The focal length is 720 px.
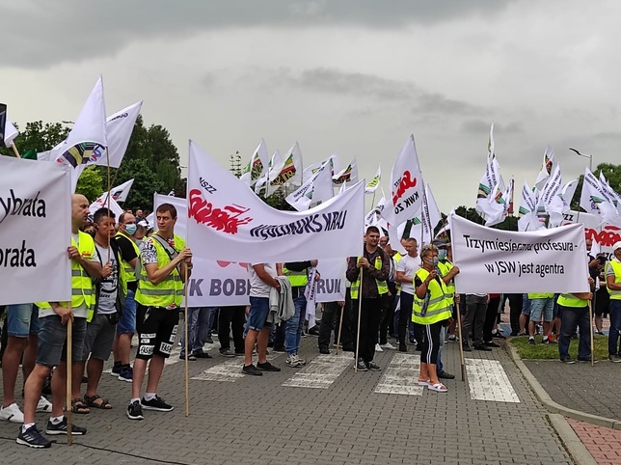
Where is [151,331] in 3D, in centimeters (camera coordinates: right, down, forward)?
(-157, 98, 709)

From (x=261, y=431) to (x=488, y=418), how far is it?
2.52 m

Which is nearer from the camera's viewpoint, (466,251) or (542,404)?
(542,404)

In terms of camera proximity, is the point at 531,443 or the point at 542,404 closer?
the point at 531,443

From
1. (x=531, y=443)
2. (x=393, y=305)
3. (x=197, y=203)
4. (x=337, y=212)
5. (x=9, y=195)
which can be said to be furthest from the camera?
(x=393, y=305)

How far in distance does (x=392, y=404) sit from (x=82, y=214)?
400 centimetres

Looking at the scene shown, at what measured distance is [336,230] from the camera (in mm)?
9710

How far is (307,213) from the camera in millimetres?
9260

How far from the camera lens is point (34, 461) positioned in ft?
17.9

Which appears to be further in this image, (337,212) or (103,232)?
(337,212)

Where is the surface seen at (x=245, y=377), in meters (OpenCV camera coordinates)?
(-0.87, 1.94, 9.54)

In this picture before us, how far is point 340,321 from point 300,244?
3.34 m

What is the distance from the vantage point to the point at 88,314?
21.9 ft

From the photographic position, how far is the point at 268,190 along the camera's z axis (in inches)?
776

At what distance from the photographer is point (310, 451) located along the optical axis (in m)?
6.06

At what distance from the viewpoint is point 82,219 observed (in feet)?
21.6

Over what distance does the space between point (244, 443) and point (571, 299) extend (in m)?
7.33

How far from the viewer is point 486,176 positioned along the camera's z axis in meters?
16.9

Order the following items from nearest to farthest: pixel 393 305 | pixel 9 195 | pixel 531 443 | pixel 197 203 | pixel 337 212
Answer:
pixel 9 195, pixel 531 443, pixel 197 203, pixel 337 212, pixel 393 305

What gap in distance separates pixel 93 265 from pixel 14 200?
1.10m

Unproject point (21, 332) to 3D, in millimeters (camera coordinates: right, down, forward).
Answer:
(-2708, 936, 6716)

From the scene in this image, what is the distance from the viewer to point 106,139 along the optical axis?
7272mm

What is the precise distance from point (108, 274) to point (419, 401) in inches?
152
